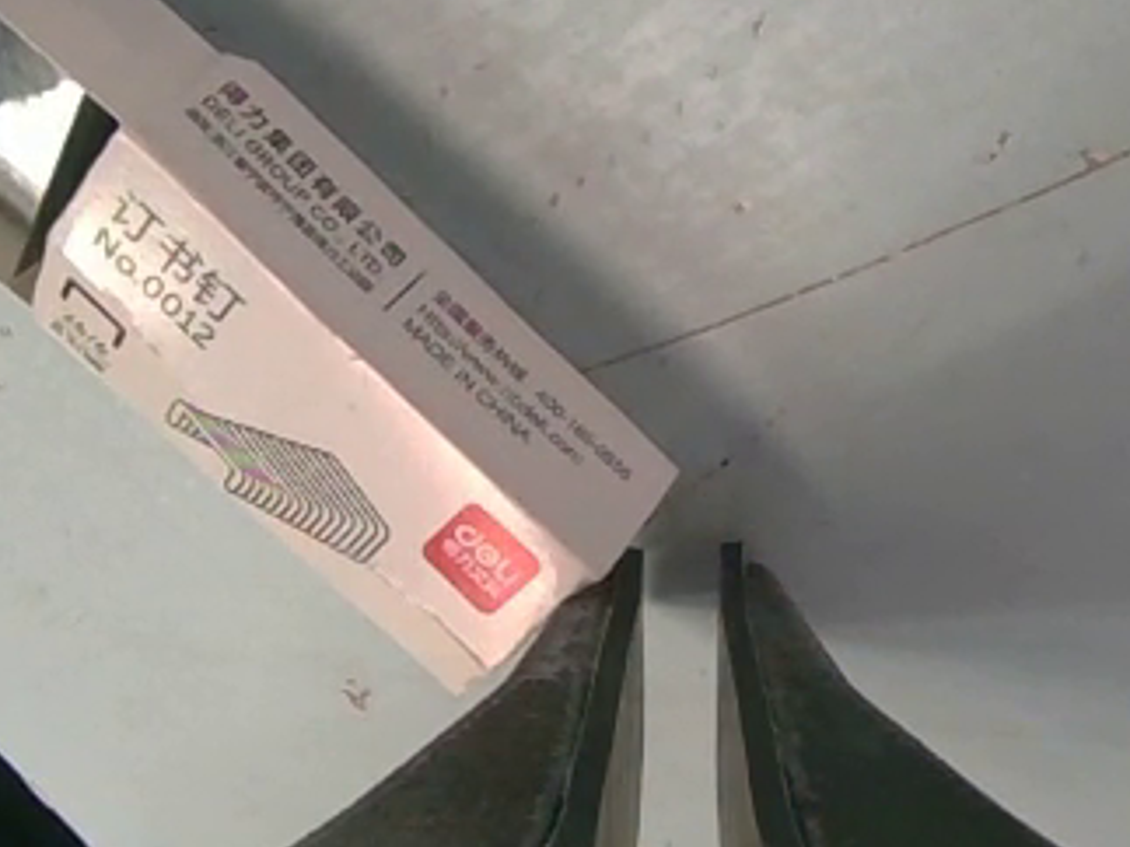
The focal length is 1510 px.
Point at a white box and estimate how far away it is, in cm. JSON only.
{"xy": [229, 271], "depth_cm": 12.4}
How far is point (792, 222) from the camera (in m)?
0.13
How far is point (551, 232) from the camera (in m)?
0.13
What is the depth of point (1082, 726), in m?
0.15
